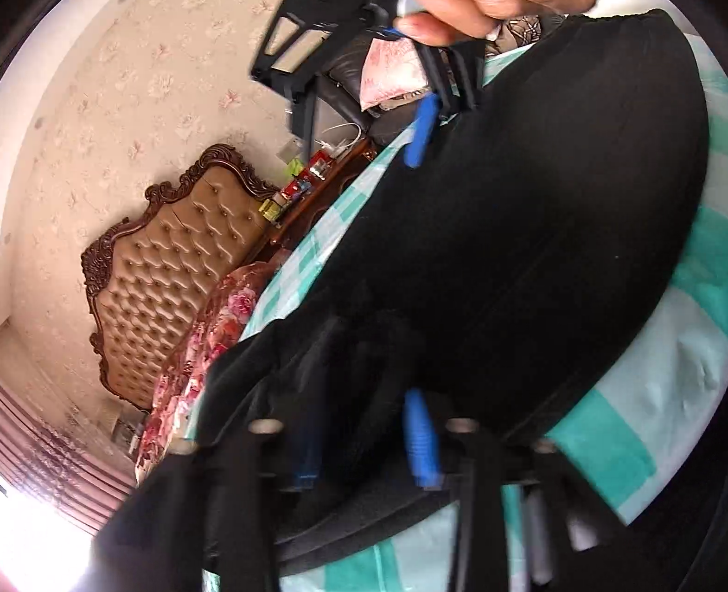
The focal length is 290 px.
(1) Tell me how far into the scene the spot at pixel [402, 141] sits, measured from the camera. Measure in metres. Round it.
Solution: Somewhere near 0.47 metres.
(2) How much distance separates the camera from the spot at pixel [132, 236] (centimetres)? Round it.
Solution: Its depth is about 123 centimetres.
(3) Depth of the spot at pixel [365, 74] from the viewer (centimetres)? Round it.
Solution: About 81 centimetres from the camera.
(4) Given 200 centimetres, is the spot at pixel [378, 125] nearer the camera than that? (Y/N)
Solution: Y.
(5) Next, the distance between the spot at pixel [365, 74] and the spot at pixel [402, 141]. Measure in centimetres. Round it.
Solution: About 63 centimetres.
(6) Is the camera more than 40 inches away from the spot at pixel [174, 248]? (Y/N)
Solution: Y.
